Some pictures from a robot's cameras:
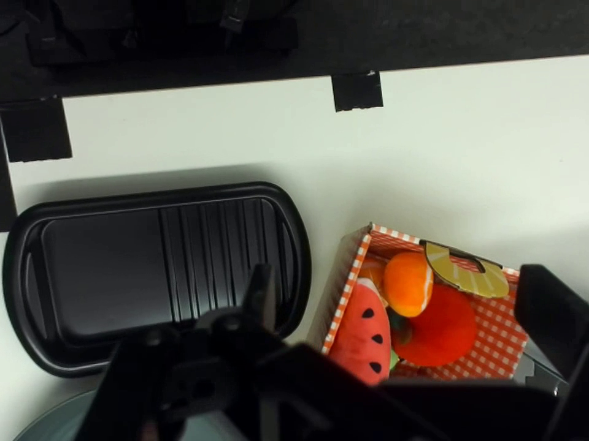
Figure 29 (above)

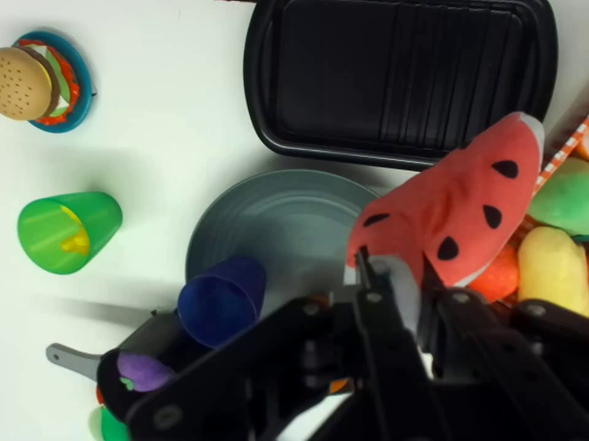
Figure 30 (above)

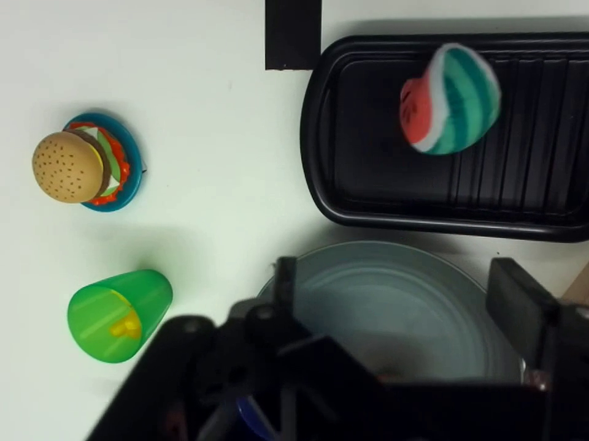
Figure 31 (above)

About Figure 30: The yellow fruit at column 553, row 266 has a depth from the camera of 0.355 m.
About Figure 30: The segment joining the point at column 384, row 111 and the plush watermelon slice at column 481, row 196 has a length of 0.263 m.
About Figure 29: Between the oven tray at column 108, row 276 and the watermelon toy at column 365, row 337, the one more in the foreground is the watermelon toy.
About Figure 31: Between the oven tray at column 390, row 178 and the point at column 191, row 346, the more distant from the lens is the oven tray at column 390, row 178.
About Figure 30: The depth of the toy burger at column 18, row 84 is 0.420 m.
